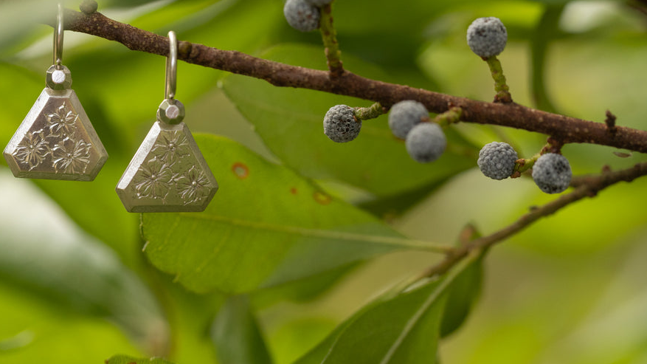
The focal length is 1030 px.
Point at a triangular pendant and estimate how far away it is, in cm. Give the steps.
Position in the image: (56, 141)
Endpoints: (4, 148), (99, 137)
Span in pixels = sqrt((99 - 4)**2 + (148 - 137)**2) = 96 px
Real span ~ 1.1 cm
Depth = focal length * real span / span in pixels = 1030 * 1.1 / 96 = 11.8 cm
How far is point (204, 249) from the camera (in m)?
0.14
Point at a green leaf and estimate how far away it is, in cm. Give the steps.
Position in the image: (261, 228)
Endpoints: (142, 228), (412, 243)
Span in pixels = sqrt((412 - 142)**2 + (243 - 228)**2) = 270 px
Real span ~ 3.8 cm
Depth = focal length * real span / span in pixels = 1030 * 3.8 / 270 = 14.5 cm
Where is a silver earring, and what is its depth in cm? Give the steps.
Position in the image: (168, 159)
Endpoints: (164, 210), (173, 31)
Span in pixels = sqrt((173 - 164)**2 + (210 - 31)**2) = 179 px
Real span ~ 2.2 cm
Depth = focal length * real span / span in pixels = 1030 * 2.2 / 179 = 12.7 cm
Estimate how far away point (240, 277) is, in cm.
14.4
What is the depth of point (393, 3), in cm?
16.3
